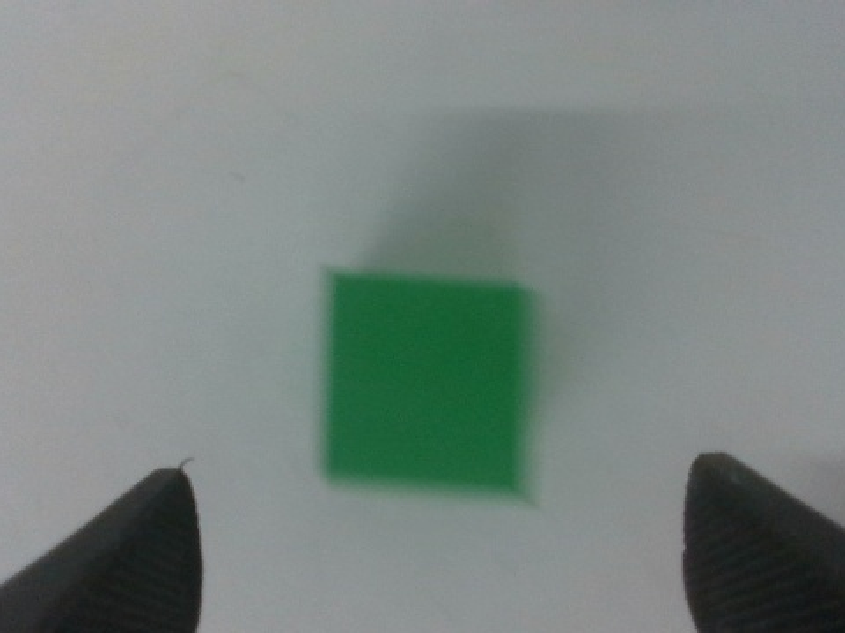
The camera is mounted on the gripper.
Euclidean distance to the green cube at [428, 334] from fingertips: 109mm
